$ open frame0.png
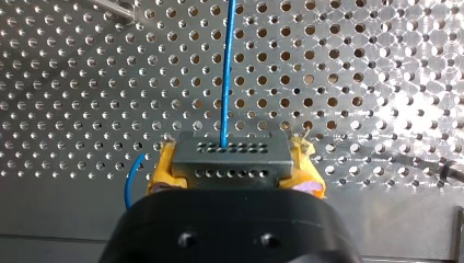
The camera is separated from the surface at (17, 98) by 12.9 in.
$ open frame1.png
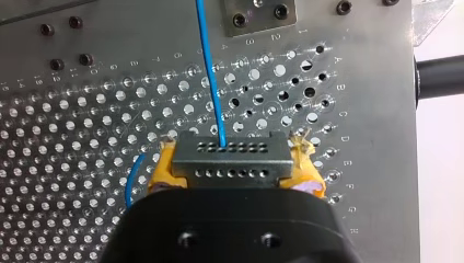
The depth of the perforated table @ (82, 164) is 12.7 in.
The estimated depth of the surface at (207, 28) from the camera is 10.1 in.
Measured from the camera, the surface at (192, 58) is 10.5 in away.
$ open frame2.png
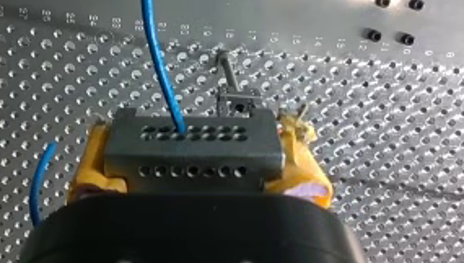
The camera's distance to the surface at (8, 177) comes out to 18.5 in.
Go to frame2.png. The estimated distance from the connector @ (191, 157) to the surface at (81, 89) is 13.8 in.
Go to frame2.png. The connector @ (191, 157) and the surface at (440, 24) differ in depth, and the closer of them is the connector @ (191, 157).
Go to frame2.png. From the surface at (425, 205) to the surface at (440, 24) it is 7.4 in.
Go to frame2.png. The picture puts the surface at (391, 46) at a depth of 17.7 in.
